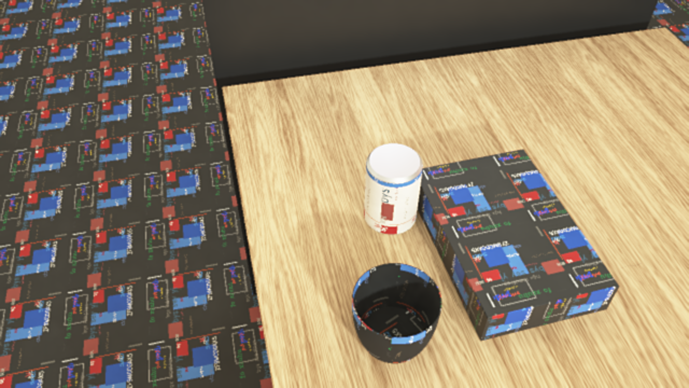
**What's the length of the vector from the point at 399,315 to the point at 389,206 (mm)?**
about 143 mm

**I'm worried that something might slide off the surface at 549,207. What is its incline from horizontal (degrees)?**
about 0 deg

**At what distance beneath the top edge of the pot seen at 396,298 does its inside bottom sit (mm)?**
about 75 mm

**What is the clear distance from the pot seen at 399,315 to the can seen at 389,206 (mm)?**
about 104 mm

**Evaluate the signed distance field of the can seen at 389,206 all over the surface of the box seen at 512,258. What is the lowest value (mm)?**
about 6 mm

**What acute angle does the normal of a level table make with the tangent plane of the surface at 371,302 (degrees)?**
about 15 deg

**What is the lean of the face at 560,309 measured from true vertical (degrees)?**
about 0 deg

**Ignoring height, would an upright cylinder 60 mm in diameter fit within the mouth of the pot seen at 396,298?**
yep

